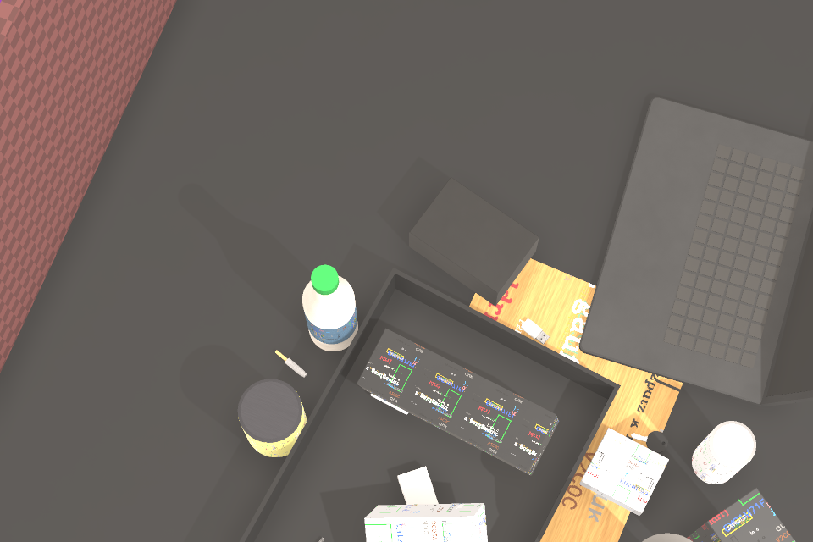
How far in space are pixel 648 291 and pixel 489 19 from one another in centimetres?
40.9

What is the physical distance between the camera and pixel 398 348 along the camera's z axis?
2.058 m

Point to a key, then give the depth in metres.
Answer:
(654, 440), 2.127 metres

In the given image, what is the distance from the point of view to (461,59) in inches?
89.05

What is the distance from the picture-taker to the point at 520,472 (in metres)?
2.118

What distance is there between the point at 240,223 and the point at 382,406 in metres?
0.290

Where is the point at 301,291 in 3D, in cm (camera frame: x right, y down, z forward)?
(-12.8, 2.5, 218.2)

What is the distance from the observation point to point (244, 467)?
83.67 inches

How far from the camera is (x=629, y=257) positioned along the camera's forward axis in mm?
2178

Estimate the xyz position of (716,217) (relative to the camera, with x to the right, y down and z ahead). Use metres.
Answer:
(0.381, -0.066, 2.192)

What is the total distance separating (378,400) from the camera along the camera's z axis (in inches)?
84.30

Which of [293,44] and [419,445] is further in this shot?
[293,44]

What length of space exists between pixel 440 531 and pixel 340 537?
15.3cm

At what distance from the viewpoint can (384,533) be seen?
79.44 inches

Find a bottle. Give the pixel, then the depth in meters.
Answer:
[329, 309], 2.004 meters

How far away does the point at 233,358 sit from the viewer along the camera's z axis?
85.04 inches

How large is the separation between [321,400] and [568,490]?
1.032 feet
